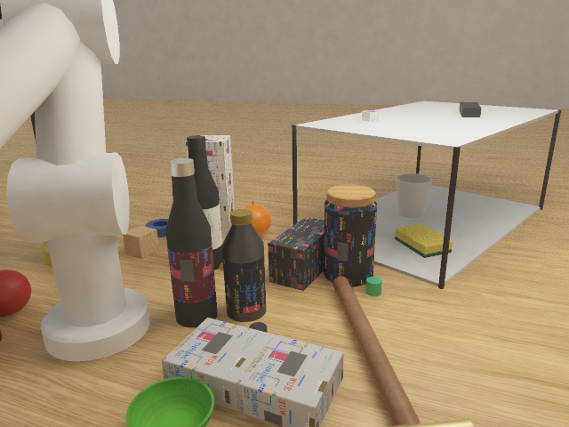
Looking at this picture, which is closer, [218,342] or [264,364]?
[264,364]

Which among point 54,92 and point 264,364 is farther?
point 54,92

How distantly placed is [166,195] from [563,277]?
92.1cm

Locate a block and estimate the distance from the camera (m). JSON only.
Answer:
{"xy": [469, 109], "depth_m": 0.897}

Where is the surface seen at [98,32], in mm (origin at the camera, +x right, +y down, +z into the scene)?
(-226, -220, 547)

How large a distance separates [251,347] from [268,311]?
141mm

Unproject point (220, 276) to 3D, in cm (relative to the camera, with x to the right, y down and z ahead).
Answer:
(-10.9, 10.7, 77.2)

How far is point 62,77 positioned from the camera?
1.752 feet

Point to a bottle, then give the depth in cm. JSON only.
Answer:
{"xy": [244, 269], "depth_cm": 61.1}

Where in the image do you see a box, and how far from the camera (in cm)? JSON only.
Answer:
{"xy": [297, 254], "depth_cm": 70.2}

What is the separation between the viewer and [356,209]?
2.228ft

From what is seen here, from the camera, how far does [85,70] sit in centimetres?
55.0

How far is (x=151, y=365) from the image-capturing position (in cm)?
55.6

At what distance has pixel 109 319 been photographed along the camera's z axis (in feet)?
1.927

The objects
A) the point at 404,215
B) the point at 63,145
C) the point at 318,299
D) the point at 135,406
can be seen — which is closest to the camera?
the point at 135,406

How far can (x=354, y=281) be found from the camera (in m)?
0.718

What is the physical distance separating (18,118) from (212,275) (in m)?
0.300

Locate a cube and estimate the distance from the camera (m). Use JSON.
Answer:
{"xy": [140, 242], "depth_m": 0.832}

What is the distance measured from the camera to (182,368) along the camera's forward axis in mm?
496

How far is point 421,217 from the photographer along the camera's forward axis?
100.1 cm

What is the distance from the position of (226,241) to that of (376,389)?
26.6 centimetres
